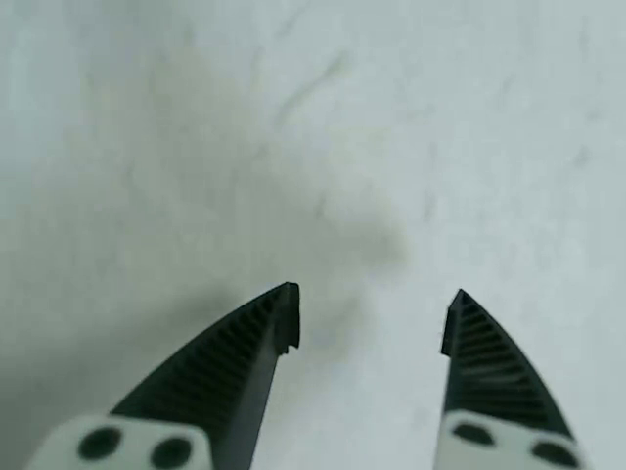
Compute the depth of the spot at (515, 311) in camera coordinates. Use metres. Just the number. 0.153
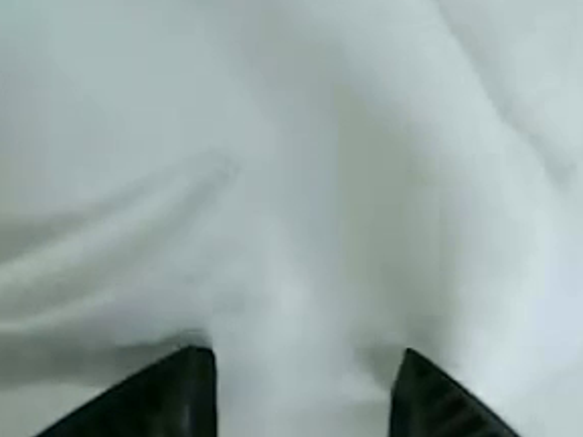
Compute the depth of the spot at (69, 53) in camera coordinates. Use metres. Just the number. 0.135
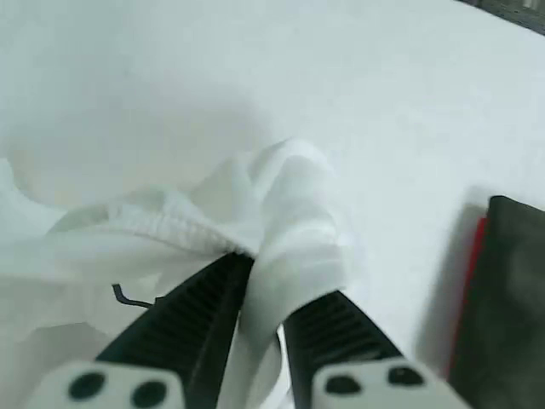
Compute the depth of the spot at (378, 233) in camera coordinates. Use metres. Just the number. 0.278
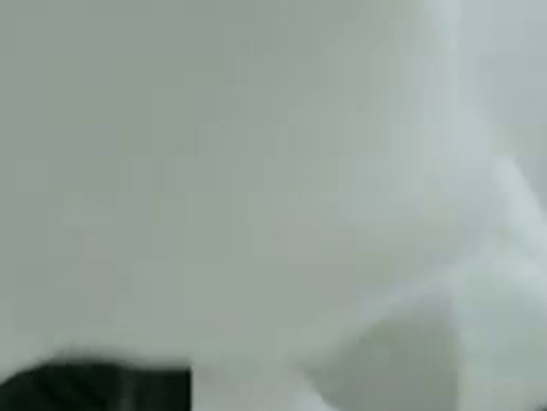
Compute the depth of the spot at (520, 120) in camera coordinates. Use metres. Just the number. 0.153
